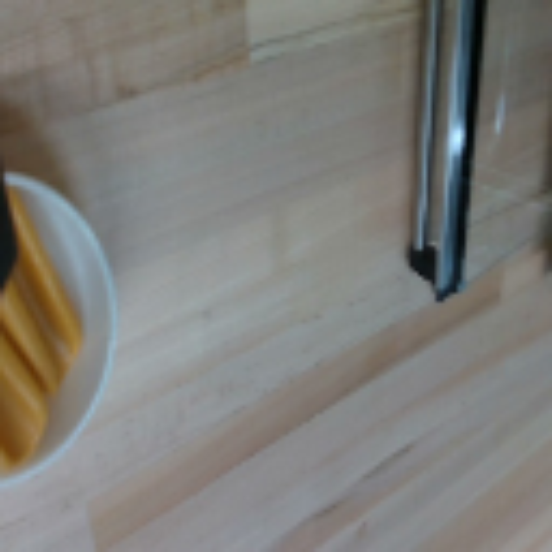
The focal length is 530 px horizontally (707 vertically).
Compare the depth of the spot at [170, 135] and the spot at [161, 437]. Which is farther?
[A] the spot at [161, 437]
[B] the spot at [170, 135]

A

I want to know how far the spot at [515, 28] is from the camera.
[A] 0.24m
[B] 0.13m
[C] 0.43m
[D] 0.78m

C

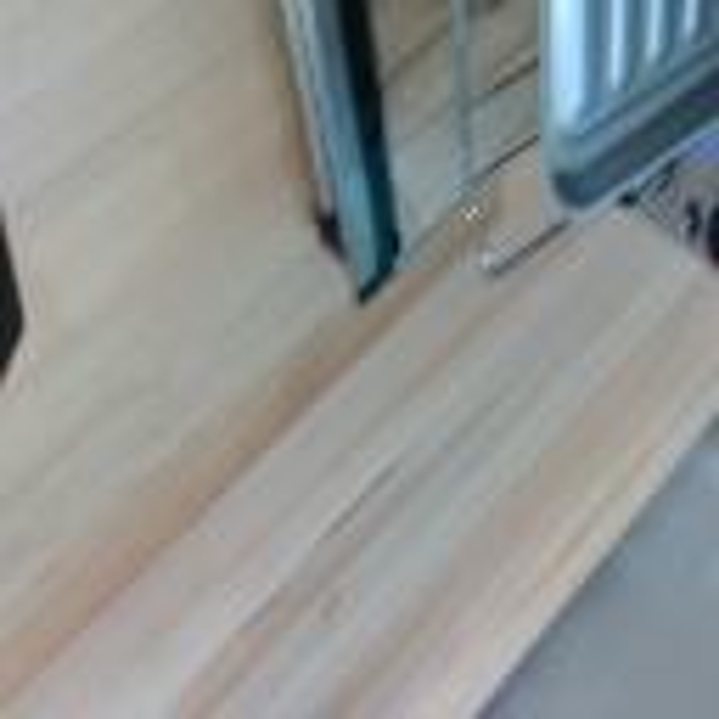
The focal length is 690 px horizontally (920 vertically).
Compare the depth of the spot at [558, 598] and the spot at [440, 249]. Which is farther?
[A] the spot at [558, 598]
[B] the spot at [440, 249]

A

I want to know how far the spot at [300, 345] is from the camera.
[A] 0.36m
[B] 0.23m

A

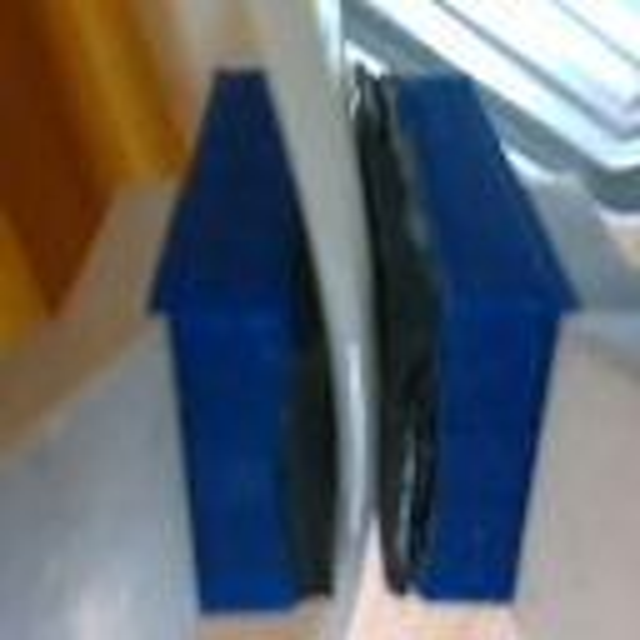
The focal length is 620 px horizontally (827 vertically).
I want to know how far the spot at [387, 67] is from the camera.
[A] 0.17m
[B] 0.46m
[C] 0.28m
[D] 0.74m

C

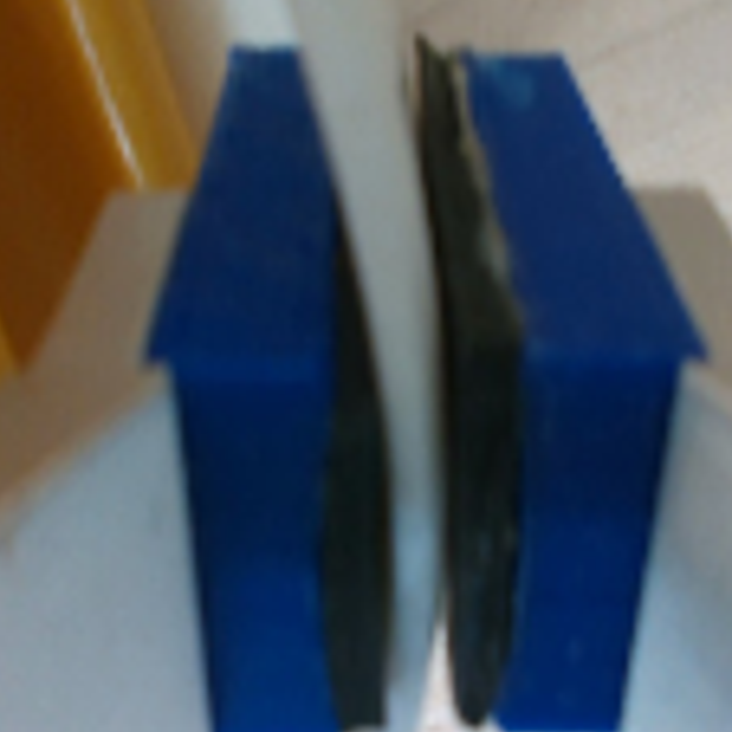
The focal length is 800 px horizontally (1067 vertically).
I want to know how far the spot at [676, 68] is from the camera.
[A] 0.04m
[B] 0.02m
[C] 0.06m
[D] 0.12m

D

